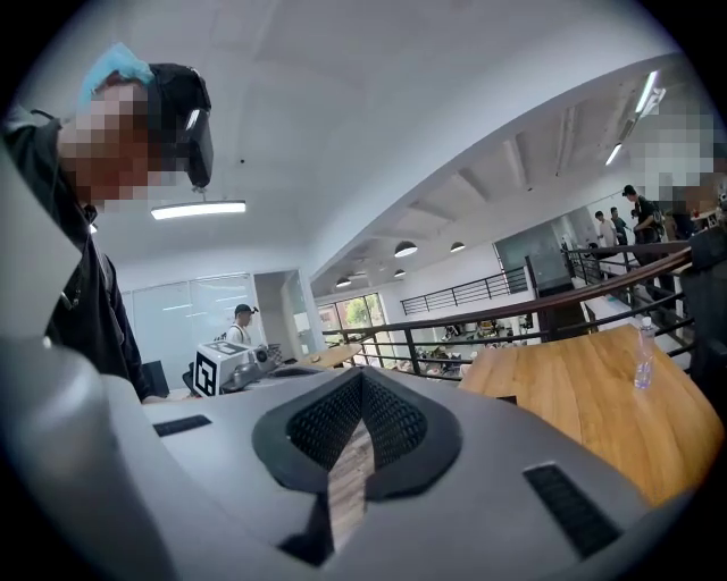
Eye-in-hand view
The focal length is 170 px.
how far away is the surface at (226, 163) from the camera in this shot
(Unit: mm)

1678 mm

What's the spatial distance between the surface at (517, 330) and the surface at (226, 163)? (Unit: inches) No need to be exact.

324 in

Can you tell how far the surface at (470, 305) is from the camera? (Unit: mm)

5757 mm

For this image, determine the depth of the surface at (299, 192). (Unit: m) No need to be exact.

2.73 m

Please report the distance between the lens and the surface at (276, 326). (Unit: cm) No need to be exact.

374 cm

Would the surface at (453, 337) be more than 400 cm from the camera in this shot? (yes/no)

Yes

